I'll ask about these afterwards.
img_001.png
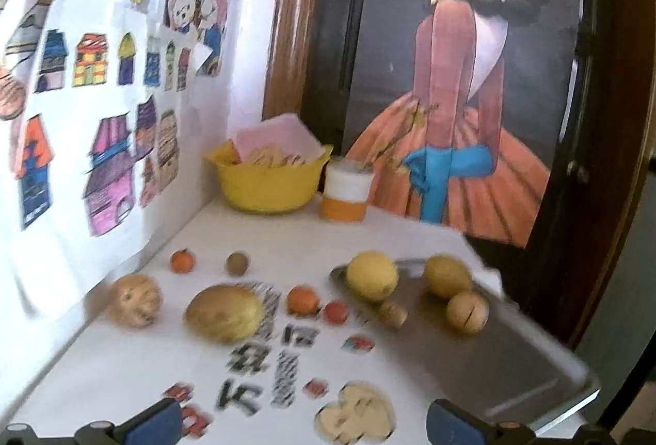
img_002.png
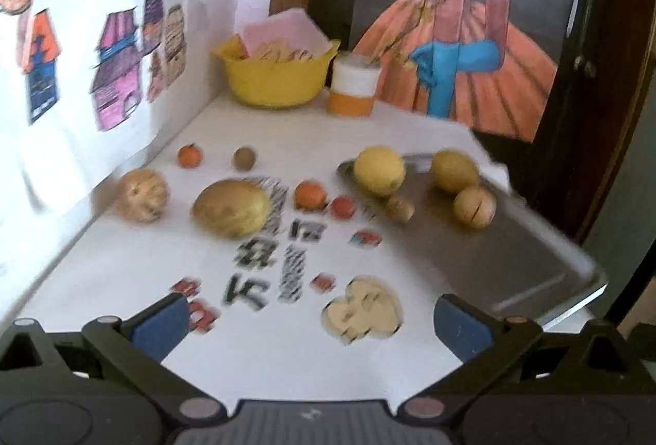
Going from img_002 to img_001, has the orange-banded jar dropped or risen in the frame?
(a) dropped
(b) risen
a
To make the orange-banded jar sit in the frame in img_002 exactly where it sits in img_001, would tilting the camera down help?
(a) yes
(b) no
b
